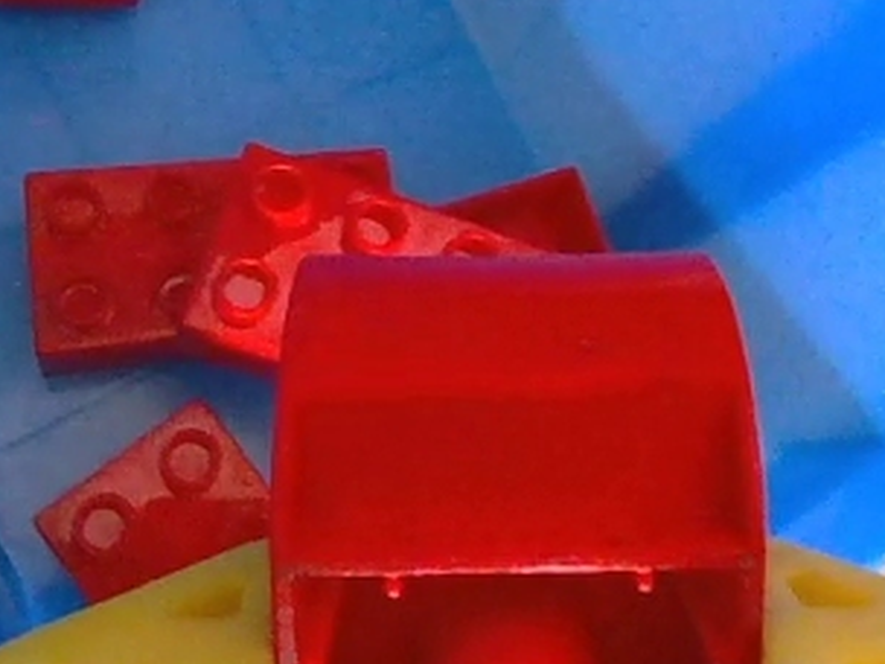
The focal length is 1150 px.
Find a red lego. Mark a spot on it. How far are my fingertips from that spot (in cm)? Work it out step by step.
Where the fingertips would meet: pixel (518, 605), depth ≈ 9.4 cm
Red lego: pixel (519, 479), depth ≈ 7.0 cm
Ahead = object depth - fingertip depth = 7.0 - 9.4 = -2.4 cm
Right of the fingertips ≈ 0.0 cm
Down from the fingertips ≈ -1.7 cm
Distance = √(ahead² + right² + down²) = √((-2.4)² + 0.0² + (-1.7)²) = 2.9 cm
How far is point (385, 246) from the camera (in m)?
0.18
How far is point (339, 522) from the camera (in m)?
0.07
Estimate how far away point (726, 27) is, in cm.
18.1
